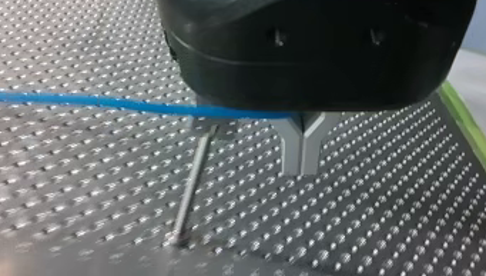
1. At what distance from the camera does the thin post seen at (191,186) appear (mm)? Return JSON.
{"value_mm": 303}
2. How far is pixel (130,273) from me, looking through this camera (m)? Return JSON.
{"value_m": 0.300}
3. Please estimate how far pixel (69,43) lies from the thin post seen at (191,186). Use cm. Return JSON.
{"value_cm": 30.6}
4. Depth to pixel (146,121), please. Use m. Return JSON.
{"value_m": 0.437}
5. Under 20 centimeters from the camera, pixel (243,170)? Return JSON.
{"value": false}
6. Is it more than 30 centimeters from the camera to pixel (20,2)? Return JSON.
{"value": true}
